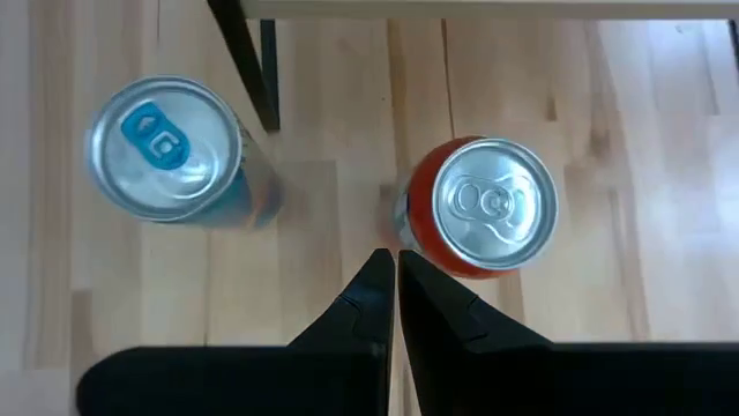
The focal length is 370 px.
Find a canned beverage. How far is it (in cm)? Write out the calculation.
Pixel: (476, 203)
Edges: (415, 167), (544, 244)
Size in the image = √((544 − 415)² + (244 − 167)²) = 150 px
Actual size ≈ 6.5 cm
Distance = focal length × actual size ÷ size in the image = 370 × 6.5 ÷ 150 = 16.0 cm
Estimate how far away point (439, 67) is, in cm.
29.1
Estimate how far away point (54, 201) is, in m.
0.247
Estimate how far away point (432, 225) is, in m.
0.154
